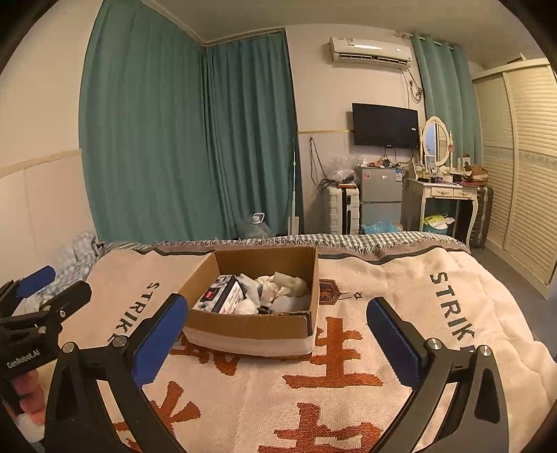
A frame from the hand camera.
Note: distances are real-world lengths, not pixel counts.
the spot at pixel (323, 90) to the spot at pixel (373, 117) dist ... 0.57 m
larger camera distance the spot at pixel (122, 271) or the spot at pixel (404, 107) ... the spot at pixel (404, 107)
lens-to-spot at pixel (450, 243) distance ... 0.52 m
